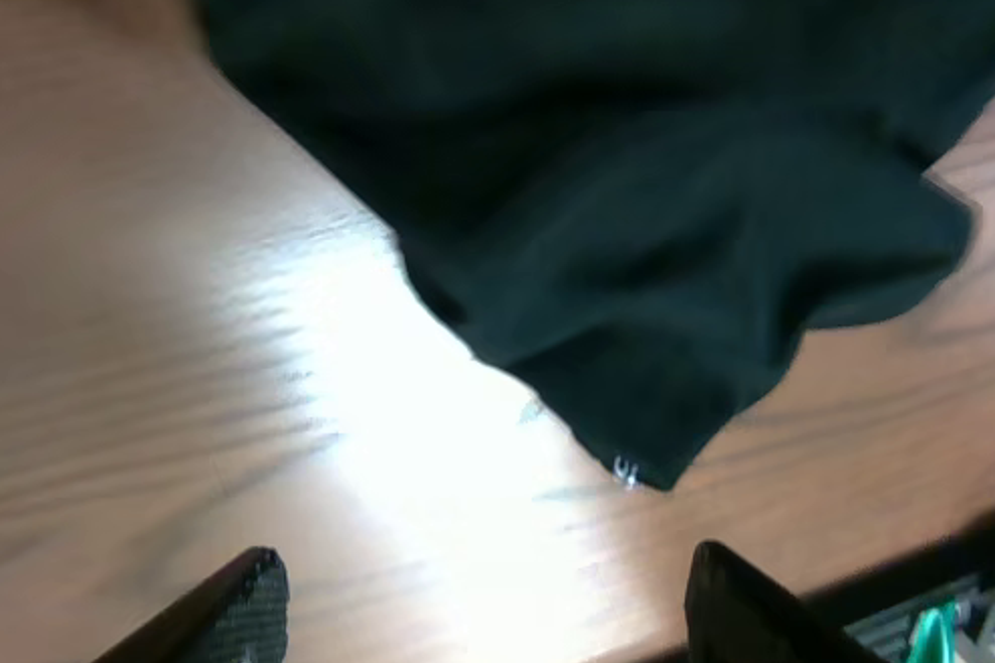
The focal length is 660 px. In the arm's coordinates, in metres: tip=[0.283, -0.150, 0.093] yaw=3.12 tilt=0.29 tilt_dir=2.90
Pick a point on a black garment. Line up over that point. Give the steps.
Black garment: pixel (635, 152)
Spot straight below the gripper: (363, 286)
Error right in the image ~ 0.074 m
Error up in the image ~ 0.035 m
Image right, in the arm's axes = (cos(yaw), sin(yaw)) = (cos(3.12), sin(3.12)) = (-1.000, 0.022)
Image up, in the arm's axes = (-sin(yaw), cos(yaw)) = (-0.022, -1.000)
Move = error right * image right + error up * image up = 0.074 * (-1.000, 0.022) + 0.035 * (-0.022, -1.000) = (-0.075, -0.033) m
Target = tip + move = (0.283, -0.150) + (-0.075, -0.033) = (0.208, -0.183) m
Length of the move = sqrt((-0.075)**2 + (-0.033)**2) = 0.082 m
Lined up before moving (within 0.02 m)? 0.082 >= 0.02, so no
